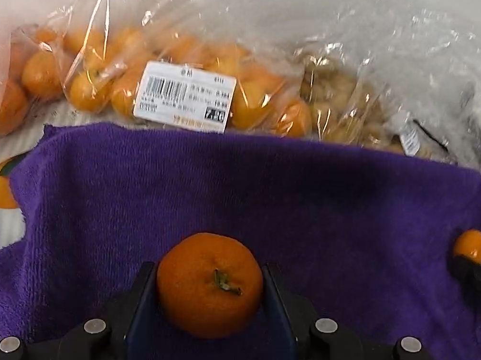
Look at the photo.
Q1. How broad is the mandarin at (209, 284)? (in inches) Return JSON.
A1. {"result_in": 1.5}

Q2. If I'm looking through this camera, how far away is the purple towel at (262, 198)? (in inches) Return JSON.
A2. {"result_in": 5.9}

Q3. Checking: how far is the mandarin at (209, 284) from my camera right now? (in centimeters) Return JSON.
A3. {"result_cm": 9.6}

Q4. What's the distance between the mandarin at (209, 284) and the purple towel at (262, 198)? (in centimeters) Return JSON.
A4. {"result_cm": 6.7}

